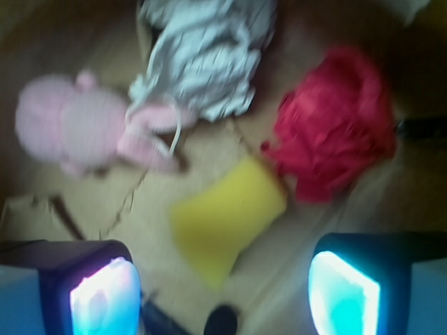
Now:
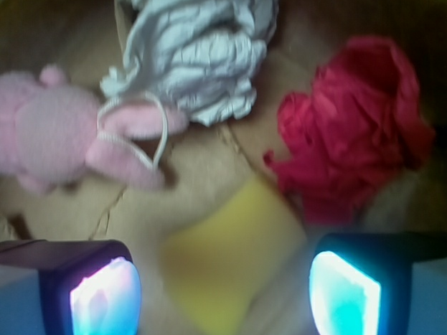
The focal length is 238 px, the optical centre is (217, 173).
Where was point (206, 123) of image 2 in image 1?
[211, 119]
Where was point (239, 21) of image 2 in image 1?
[237, 38]
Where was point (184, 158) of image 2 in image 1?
[196, 146]
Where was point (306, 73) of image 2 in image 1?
[301, 72]
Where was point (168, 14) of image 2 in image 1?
[181, 35]
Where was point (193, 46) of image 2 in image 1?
[200, 59]
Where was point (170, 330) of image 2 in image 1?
[183, 290]
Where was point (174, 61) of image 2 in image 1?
[186, 71]
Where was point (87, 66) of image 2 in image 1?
[112, 68]
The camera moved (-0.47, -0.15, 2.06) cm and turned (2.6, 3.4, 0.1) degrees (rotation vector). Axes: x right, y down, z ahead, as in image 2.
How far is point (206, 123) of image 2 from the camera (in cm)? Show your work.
Same point in image 1: (211, 119)
Lens distortion: small
Corrected for the turn = (211, 119) rotated by (-2.6, -3.4, -0.1) degrees = (197, 130)
Parallax in x = 197 - 206 = -9 px, too small to triangulate
Depth by eye ~ 9.1 cm
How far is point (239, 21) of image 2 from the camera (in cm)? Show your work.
Same point in image 1: (237, 38)
Lens distortion: too large to triangulate
Depth by eye ~ 6.6 cm
